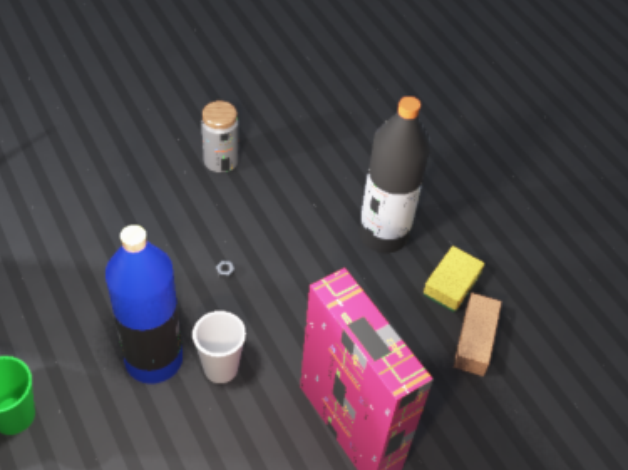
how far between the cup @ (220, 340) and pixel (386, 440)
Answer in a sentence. I'd say 0.34 meters.
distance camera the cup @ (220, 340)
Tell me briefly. Depth: 1.33 meters.
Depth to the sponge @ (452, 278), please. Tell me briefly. Close to 1.43 meters.
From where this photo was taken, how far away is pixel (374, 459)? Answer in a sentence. The camera is 1.18 meters from pixel (374, 459).
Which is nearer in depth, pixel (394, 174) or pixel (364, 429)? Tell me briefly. Pixel (364, 429), by the look of it.
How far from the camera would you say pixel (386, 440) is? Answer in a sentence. It's roughly 1.12 meters from the lens.
